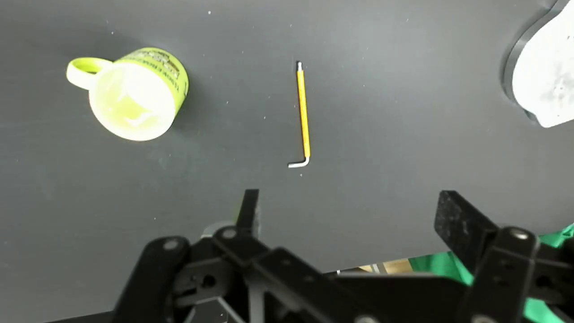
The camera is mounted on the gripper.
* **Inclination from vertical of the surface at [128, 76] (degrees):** 70 deg
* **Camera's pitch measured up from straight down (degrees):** 30 deg
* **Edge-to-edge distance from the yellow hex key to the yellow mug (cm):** 14.1 centimetres
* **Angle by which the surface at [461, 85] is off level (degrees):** 0 deg
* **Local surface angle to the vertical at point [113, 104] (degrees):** 60 deg
